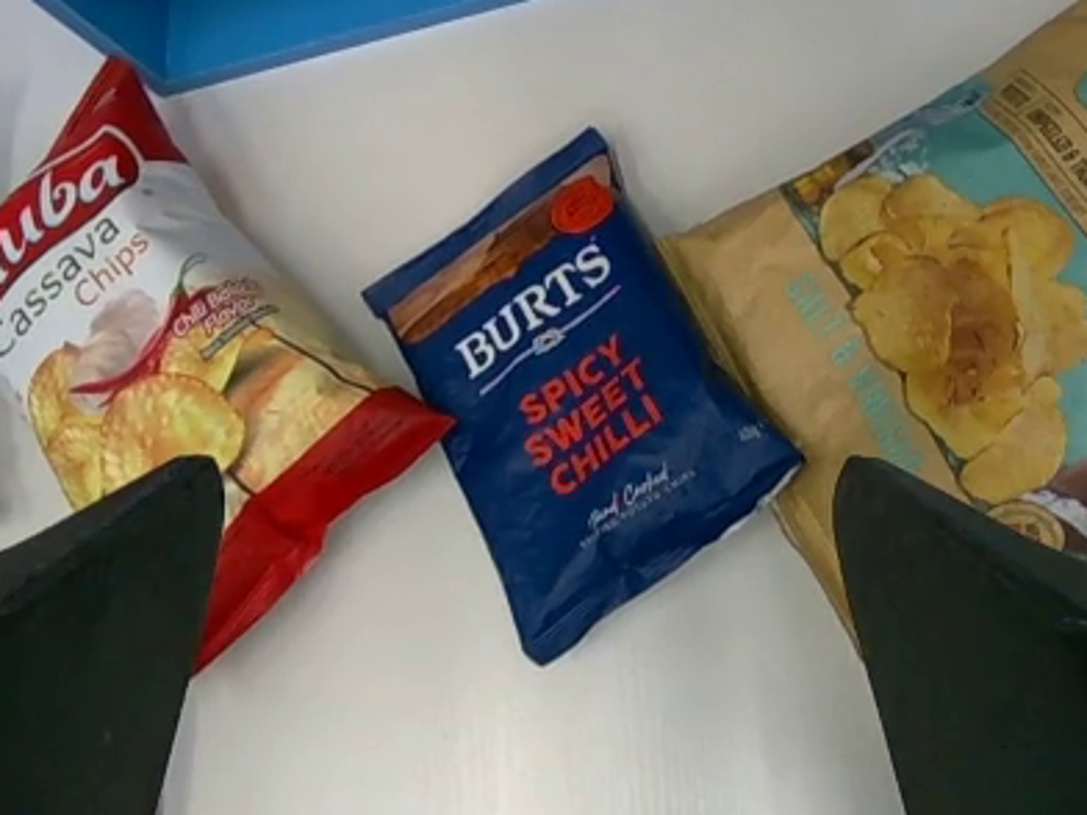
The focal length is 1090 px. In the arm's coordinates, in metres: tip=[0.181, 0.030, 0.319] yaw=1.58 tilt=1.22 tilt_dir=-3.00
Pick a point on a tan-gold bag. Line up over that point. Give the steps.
Tan-gold bag: at (1052, 273)
Where the gripper would land: (799, 626)
Error right in the picture ~ 0.101 m
Error up in the picture ~ 0.106 m
Picture right, in the arm's axes = (cos(yaw), sin(yaw)) = (cos(1.58), sin(1.58)) = (-0.009, 1.000)
Picture up, in the arm's axes = (-sin(yaw), cos(yaw)) = (-1.000, -0.009)
Move = error right * picture right + error up * picture up = 0.101 * (-0.009, 1.000) + 0.106 * (-1.000, -0.009) = (-0.107, 0.100) m
Goal = tip + move = (0.181, 0.030) + (-0.107, 0.100) = (0.074, 0.130) m
Distance to move = sqrt((-0.107)**2 + 0.100**2) = 0.146 m
Lined up before the move (within 0.02 m)? 0.146 >= 0.02, so no
